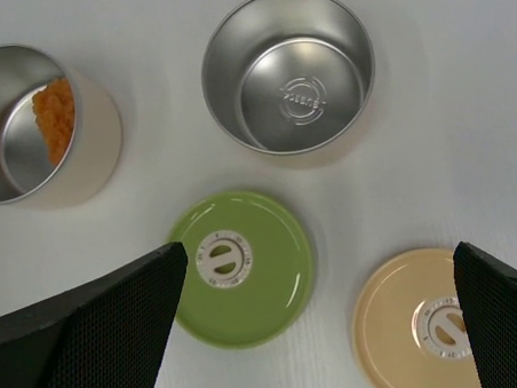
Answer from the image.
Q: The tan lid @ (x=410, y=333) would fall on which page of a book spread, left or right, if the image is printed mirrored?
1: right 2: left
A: 2
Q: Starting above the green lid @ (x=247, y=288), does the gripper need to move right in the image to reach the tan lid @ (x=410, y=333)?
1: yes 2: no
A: 1
